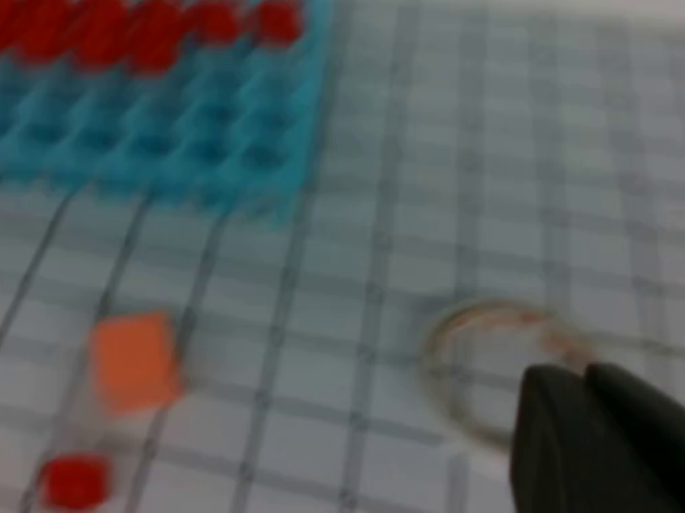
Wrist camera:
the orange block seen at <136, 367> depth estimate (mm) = 397
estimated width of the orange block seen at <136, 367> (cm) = 4.0
